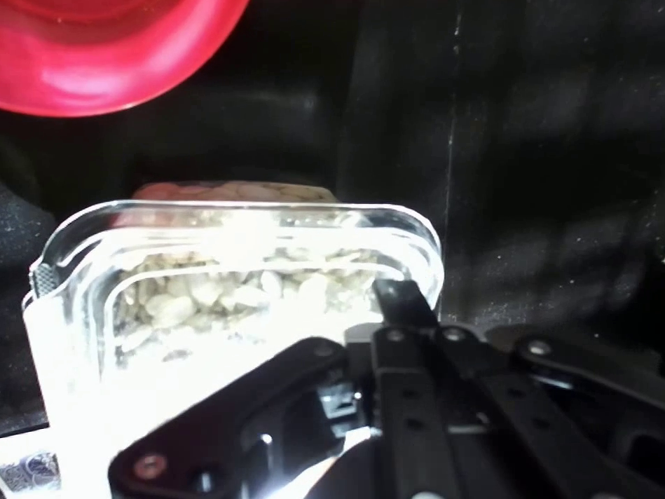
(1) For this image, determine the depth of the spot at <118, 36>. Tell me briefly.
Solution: In this image, the depth of the spot at <118, 36> is roughly 17.6 cm.
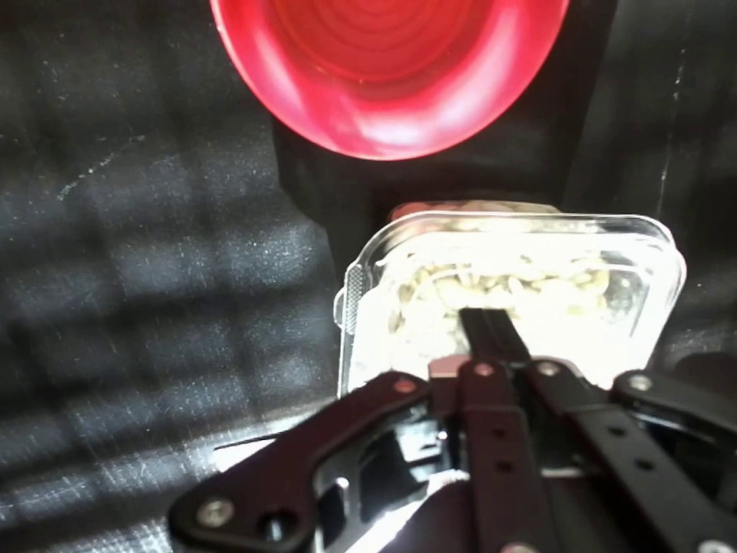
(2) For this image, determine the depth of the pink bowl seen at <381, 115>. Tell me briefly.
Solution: In this image, the depth of the pink bowl seen at <381, 115> is roughly 23.3 cm.
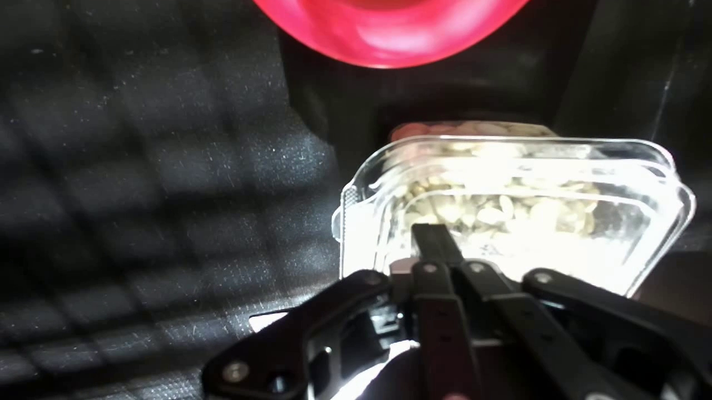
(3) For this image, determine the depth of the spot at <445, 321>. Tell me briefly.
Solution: In this image, the depth of the spot at <445, 321> is roughly 9.4 cm.
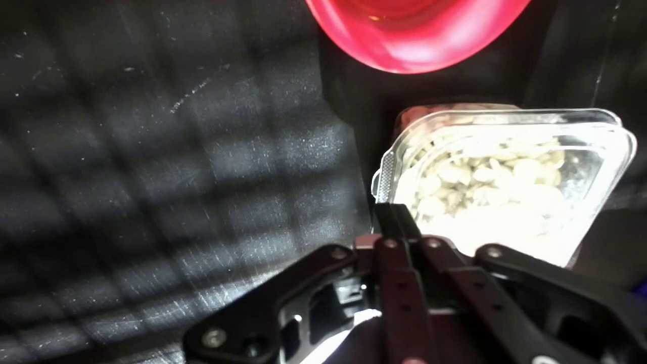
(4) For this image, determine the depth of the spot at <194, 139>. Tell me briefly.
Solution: In this image, the depth of the spot at <194, 139> is roughly 24.5 cm.
